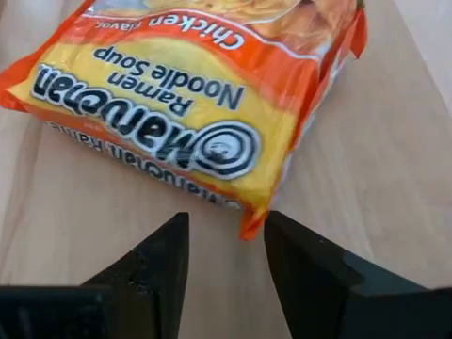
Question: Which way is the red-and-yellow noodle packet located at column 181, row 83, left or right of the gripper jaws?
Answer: left

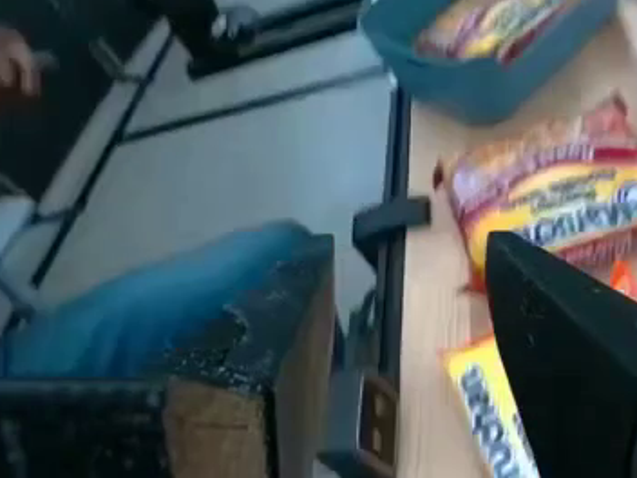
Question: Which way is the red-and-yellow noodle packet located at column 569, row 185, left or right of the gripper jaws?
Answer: right

